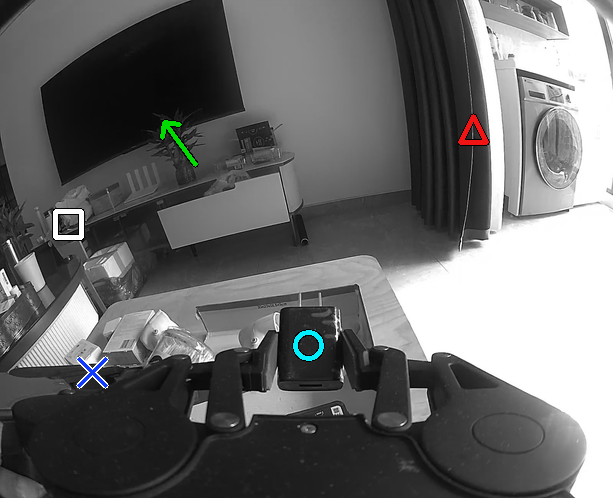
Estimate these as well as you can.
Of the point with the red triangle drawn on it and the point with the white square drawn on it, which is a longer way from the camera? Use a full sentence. Between the point with the red triangle drawn on it and the point with the white square drawn on it, the one lying at greater depth is the point with the white square drawn on it.
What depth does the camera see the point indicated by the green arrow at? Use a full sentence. From where the picture was taken, the point indicated by the green arrow is about 127.3 cm away.
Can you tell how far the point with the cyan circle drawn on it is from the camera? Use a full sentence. The camera is separated from the point with the cyan circle drawn on it by 12.1 cm.
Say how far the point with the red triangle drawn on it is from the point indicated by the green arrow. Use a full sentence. Measured in 3D, the distance from the point with the red triangle drawn on it to the point indicated by the green arrow is 149.1 cm.
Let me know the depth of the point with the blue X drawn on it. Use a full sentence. The picture puts the point with the blue X drawn on it at a depth of 15.7 cm.
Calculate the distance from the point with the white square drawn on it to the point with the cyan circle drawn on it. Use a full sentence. The actual distance between the point with the white square drawn on it and the point with the cyan circle drawn on it is close to 185.9 cm.
